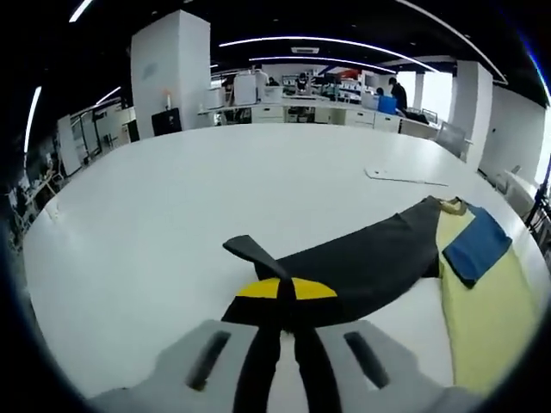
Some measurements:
Input: Which is nearest the camera out of the spot at x=314, y=121 and the spot at x=242, y=228? Answer in JSON.
Output: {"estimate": "spot at x=242, y=228"}
Input: Which is nearest the camera out of the grey sleeve at x=362, y=262 and the spot at x=241, y=83? Answer in JSON.
Output: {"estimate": "grey sleeve at x=362, y=262"}
Input: Which is nearest the camera out of the spot at x=302, y=190 and the spot at x=294, y=260? Answer in JSON.
Output: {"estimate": "spot at x=294, y=260"}
Input: What is the distance between the camera and the spot at x=275, y=115 in cm? Answer in JSON.
Output: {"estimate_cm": 202.9}
Input: distance the grey sleeve at x=362, y=262 and the spot at x=314, y=121
I need it in cm. Answer in JSON.
Output: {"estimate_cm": 494.1}
Input: Less than 500 centimetres from the camera: is that where the spot at x=198, y=107 is? Answer in JSON.
Output: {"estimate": true}
Input: Estimate the real-world distance between the spot at x=242, y=228 and the spot at x=198, y=107. I need it in cm. Answer in JSON.
Output: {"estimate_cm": 267.8}
